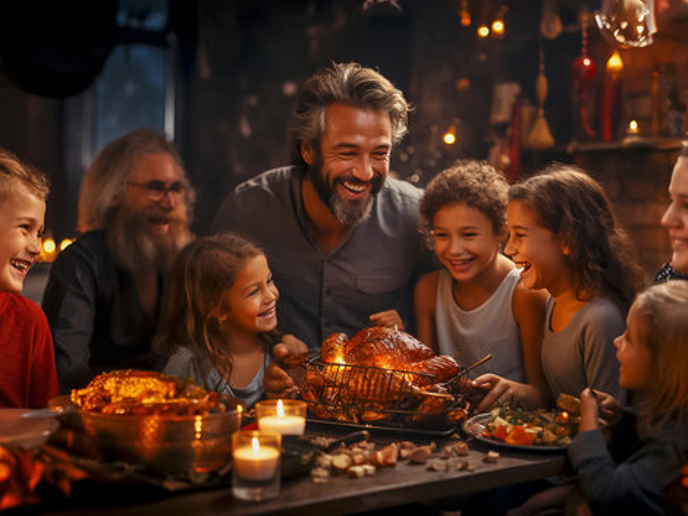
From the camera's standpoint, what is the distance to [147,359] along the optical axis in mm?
4017

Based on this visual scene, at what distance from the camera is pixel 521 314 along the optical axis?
10.8 ft

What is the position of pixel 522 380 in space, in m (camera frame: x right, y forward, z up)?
(0.70, 3.24, -0.48)

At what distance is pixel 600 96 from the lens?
538cm

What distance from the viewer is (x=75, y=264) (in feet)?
13.0

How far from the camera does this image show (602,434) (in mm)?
2254

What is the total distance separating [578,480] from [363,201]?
5.76 feet

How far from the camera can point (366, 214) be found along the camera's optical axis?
3772 mm

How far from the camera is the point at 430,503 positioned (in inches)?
116

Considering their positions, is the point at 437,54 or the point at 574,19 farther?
the point at 437,54

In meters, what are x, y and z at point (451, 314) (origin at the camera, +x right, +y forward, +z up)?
(0.44, 3.43, -0.23)

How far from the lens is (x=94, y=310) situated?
396 cm

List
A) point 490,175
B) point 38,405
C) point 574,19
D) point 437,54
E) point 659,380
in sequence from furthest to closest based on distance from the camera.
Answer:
point 437,54 > point 574,19 > point 490,175 > point 38,405 > point 659,380

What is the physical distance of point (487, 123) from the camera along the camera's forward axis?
647cm

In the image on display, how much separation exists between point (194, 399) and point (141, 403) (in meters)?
0.13

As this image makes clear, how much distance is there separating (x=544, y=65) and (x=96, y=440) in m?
4.79

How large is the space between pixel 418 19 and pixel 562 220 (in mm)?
4171

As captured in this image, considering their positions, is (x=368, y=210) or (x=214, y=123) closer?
(x=368, y=210)

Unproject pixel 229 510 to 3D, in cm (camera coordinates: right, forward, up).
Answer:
(-25, 187, -56)

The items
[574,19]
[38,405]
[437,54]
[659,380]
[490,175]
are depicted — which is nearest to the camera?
[659,380]

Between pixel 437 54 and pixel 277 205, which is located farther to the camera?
pixel 437 54

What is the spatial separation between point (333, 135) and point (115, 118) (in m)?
5.16

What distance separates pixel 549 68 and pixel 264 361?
144 inches
